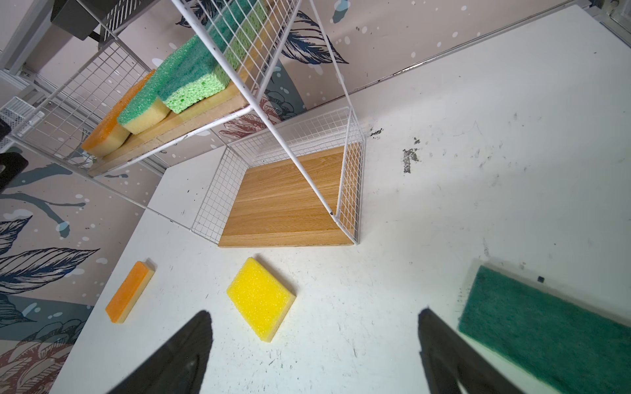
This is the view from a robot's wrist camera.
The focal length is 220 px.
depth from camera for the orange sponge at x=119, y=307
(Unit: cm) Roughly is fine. 51 centimetres from the camera.
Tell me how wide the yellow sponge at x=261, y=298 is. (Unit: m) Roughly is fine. 0.07 metres
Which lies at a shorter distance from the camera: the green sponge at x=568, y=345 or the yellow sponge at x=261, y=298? Closer: the green sponge
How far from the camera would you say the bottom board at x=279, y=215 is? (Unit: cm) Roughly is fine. It's roughly 42 centimetres from the lens.
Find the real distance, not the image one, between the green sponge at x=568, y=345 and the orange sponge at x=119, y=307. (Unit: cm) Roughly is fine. Roughly 74 centimetres in a straight line.
